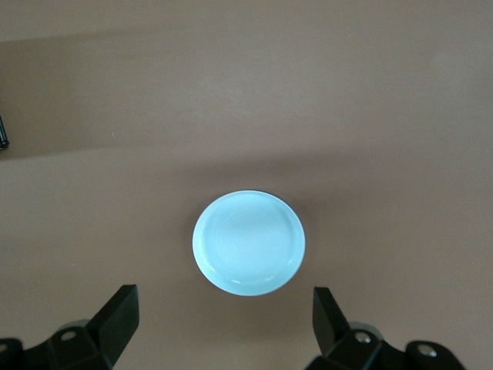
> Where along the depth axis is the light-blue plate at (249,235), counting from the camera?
The light-blue plate at (249,235) sits about 0.502 m away.
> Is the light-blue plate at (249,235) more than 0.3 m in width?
No.
